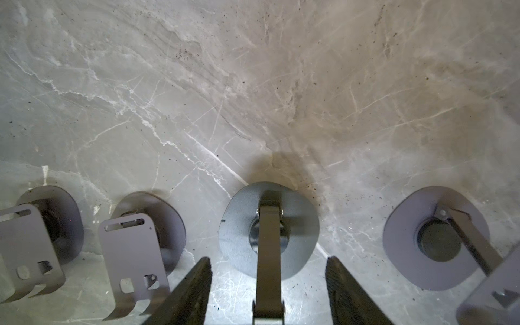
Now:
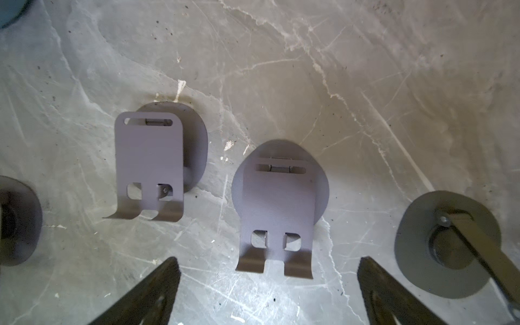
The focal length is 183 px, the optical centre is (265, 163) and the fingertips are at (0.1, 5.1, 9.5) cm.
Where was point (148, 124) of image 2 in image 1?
[18, 216]
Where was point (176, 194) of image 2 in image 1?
[54, 267]
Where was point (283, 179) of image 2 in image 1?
[129, 232]
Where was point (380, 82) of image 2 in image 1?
[200, 120]
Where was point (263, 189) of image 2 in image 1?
[117, 244]
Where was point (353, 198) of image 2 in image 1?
[205, 226]
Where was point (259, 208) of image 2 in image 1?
[118, 261]
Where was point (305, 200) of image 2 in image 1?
[150, 244]
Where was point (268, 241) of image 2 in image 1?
[133, 286]
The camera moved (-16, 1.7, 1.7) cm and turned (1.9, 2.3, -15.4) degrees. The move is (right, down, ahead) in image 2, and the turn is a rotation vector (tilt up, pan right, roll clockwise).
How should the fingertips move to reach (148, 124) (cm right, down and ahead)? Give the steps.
Match in image 1: (18, 216)
Lens distortion: small
With the camera's turn undone = (18, 216) rotated by (-1.9, -2.3, 15.4) degrees = (-12, 153)
Disparity in x = -12 - 148 = -160 px
Pixels from centre = -12 - 265 = -277 px
Depth = (focal length × move right - pixels from centre × move ahead) / disparity = (183 × (-16) - (-277) × 1.7) / (-160) = (-2928 - (-470.9)) / (-160) = -2457.1 / (-160) = 15.4 cm
Right of the camera ≈ -9.9 cm
Down from the camera ≈ -3.0 cm
Offset = (right, down, depth) - fingertips = (-9.9, -3.0, 15.4) - (0.1, 5.1, 9.5) = (-10.0, -8.1, 5.9) cm
Would closing now pinch that exact spot? no
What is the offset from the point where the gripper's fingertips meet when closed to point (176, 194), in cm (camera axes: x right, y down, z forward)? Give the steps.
Match in image 1: (54, 267)
Lens distortion: small
With the camera's turn undone = (54, 267) rotated by (-1.9, -2.3, 15.4) degrees = (10, 215)
Disparity in x = 10 - 176 = -166 px
Pixels from centre = 10 - 265 = -255 px
Depth = (focal length × move right - pixels from centre × move ahead) / disparity = (183 × (-16) - (-255) × 1.7) / (-166) = (-2928 - (-433.5)) / (-166) = -2494.5 / (-166) = 15.0 cm
Right of the camera ≈ -7.4 cm
Down from the camera ≈ 2.4 cm
Offset = (right, down, depth) - fingertips = (-7.4, 2.4, 15.0) - (0.1, 5.1, 9.5) = (-7.5, -2.7, 5.5) cm
Would closing now pinch that exact spot? no
